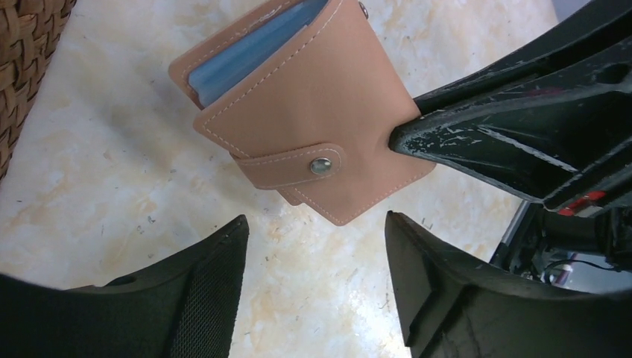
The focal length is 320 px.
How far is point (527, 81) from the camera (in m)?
0.128
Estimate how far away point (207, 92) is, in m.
0.120
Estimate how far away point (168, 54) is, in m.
0.177
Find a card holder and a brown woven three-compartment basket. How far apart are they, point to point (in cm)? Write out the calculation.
Card holder: at (291, 82), depth ≈ 11.3 cm
Brown woven three-compartment basket: at (33, 19), depth ≈ 11.4 cm
Offset across the image ≈ 9.5 cm
Depth offset = 11.4 − 11.3 = 0.1 cm
Distance = √(offset across the image² + depth offset²) = √(9.5² + 0.1²) = 9.5 cm
